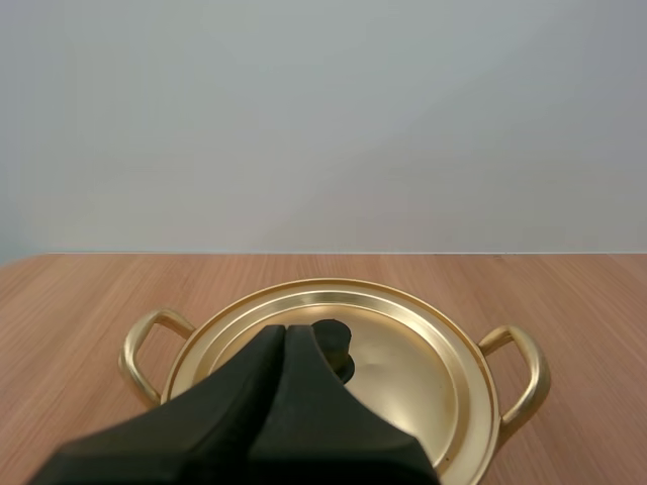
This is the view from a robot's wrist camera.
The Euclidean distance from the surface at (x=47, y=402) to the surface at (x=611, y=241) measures 55.4 cm.
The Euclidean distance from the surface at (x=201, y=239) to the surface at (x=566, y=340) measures 36.4 cm.
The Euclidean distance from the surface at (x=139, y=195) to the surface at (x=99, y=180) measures 4.0 cm.
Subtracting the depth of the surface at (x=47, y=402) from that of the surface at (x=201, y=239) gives 16.4 cm.
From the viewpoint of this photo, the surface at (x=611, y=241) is 44.1 cm away.
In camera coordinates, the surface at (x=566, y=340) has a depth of 31.8 cm.
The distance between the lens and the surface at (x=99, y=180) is 39.8 cm.
